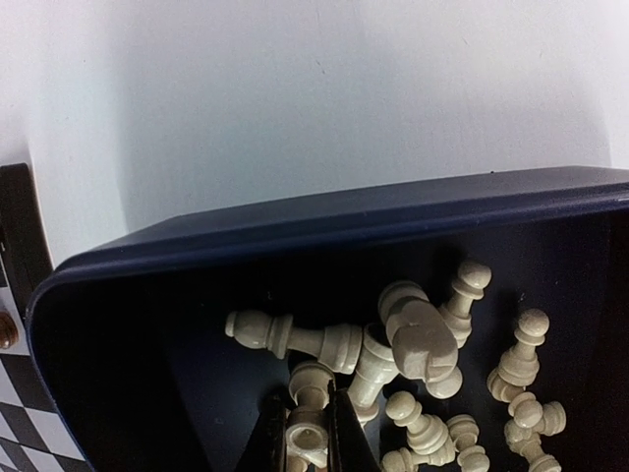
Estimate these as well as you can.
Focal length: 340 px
- farther from lens, point (543,365) or point (329,431): Point (543,365)
- excess range of point (517,270) relative to point (238,242): 56 mm
- camera depth of point (364,173): 102 mm
